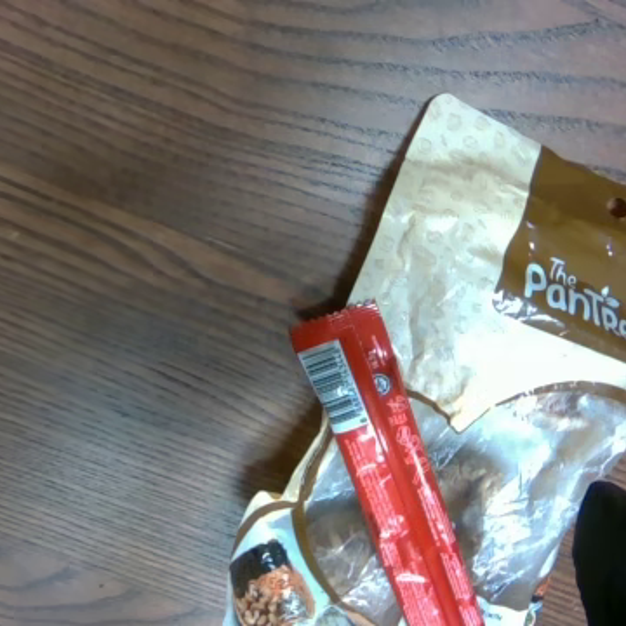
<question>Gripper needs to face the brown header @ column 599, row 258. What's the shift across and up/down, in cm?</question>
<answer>right: 11.5 cm; up: 0.5 cm</answer>
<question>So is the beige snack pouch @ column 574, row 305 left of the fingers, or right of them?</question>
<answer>right</answer>
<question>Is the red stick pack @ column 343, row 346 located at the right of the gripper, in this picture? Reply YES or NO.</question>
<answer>YES</answer>
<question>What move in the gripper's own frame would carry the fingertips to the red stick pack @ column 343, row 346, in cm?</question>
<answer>right: 2.8 cm; down: 2.7 cm; forward: 10.5 cm</answer>
